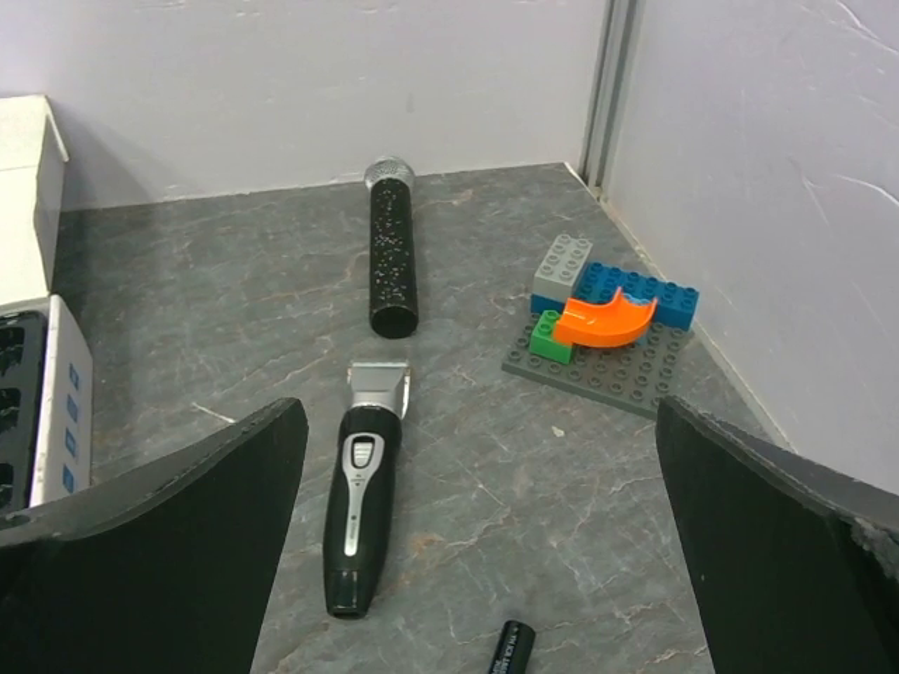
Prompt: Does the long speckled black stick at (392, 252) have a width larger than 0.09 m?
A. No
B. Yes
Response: A

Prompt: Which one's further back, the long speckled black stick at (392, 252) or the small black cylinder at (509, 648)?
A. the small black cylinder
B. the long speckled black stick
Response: B

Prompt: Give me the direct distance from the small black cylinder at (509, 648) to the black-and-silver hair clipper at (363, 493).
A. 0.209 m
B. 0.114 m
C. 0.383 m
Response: B

